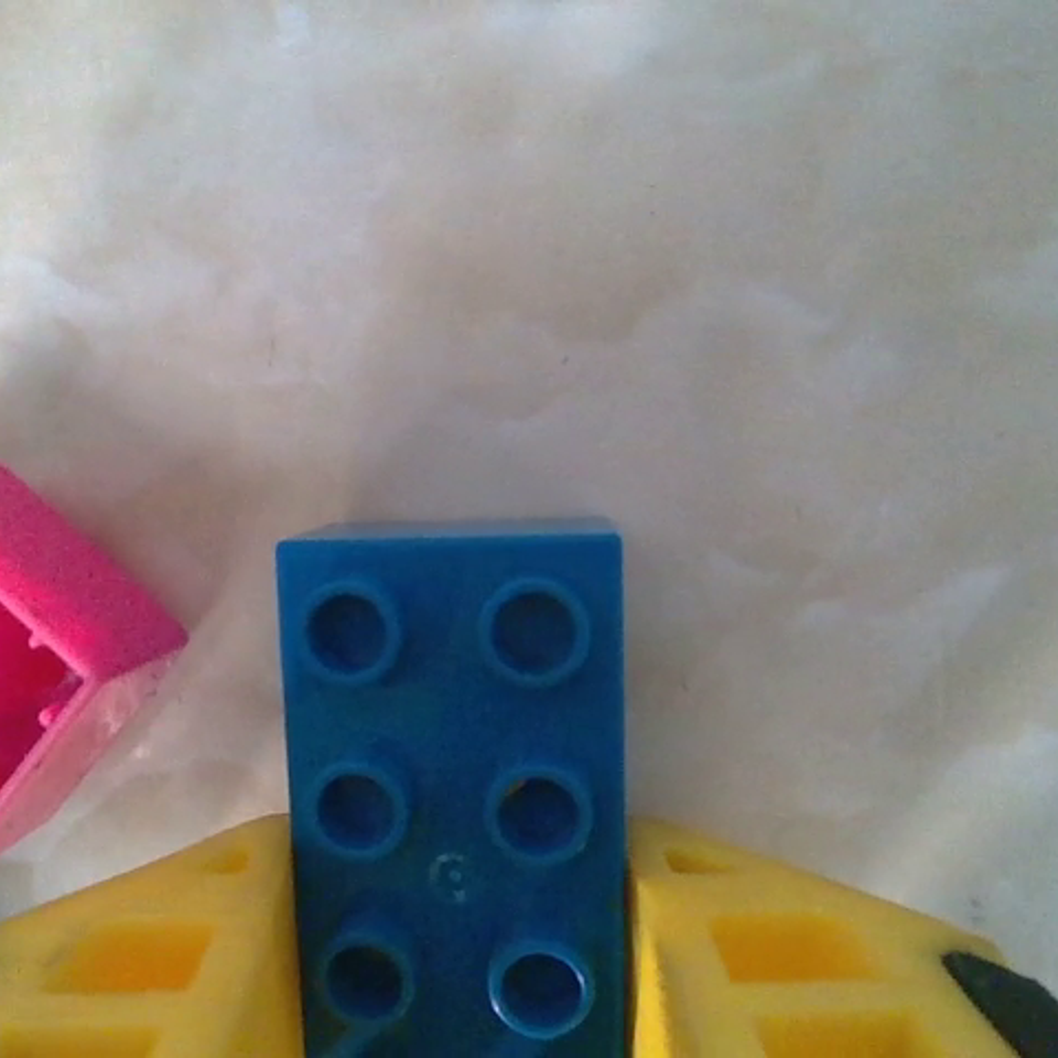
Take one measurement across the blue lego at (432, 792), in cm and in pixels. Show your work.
True size: about 3.1 cm
Opposite edges: (291, 795), (624, 788)
Size in the image = sqrt((624 - 291)^2 + (795 - 788)^2) = 333 px
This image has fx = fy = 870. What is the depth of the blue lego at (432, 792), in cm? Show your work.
Depth = focal length * true size / size in the image = 870 * 3.1 / 333 = 8.1 cm
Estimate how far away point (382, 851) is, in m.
0.08
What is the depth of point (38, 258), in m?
0.10
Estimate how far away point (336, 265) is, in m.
0.10
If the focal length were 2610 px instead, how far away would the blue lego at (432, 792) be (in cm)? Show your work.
Depth = focal length * true size / size in the image = 2610 * 3.1 / 333 = 24.3 cm
